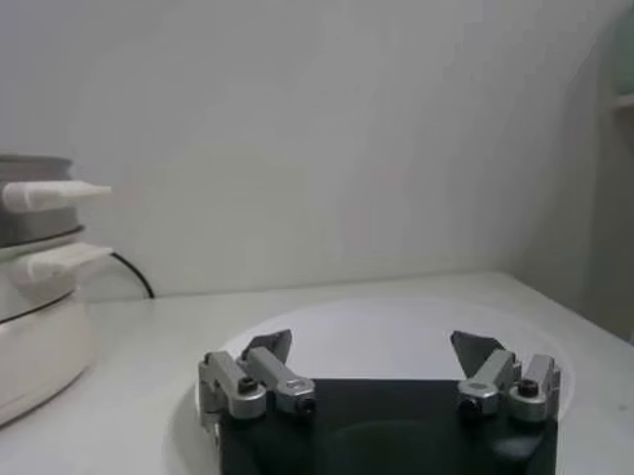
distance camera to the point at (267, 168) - 26.0 in
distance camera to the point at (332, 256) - 27.2 in
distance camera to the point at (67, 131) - 25.3 in
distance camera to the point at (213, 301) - 25.9 in
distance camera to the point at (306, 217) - 26.6 in
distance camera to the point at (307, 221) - 26.7 in
